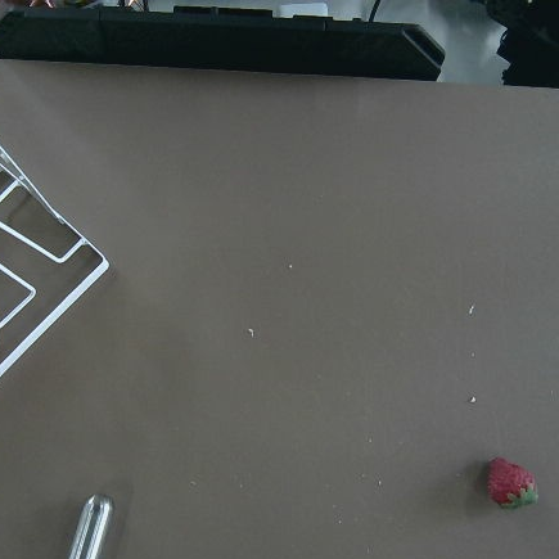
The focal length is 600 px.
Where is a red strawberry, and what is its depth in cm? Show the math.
Location: (510, 485)
Opposite edges: (512, 464), (512, 508)
Span in pixels = 508 - 464 = 44 px
True span ≈ 3.0 cm
Distance from the camera = focal length × true span / span in pixels = 600 × 3.0 / 44 = 40.9 cm
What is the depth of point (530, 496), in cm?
41.7
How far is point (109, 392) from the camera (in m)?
0.466
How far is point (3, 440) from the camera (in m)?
0.459
